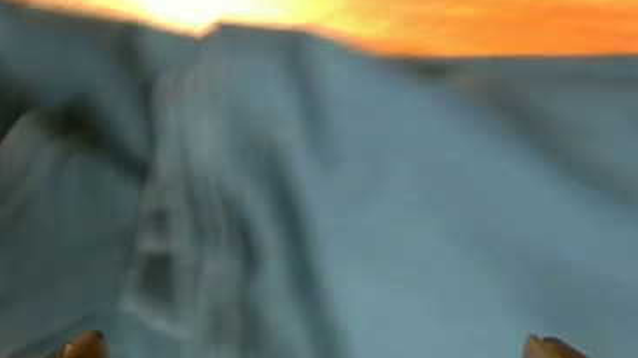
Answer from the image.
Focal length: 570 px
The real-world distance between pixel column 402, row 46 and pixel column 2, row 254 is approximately 20 centimeters.
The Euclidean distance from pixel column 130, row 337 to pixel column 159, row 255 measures 5 centimeters.
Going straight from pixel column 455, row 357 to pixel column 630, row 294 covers 7 centimeters.
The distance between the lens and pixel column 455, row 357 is 24 centimeters.
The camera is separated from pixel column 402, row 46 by 24 centimeters.
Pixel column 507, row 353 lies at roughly 24 centimeters from the camera.
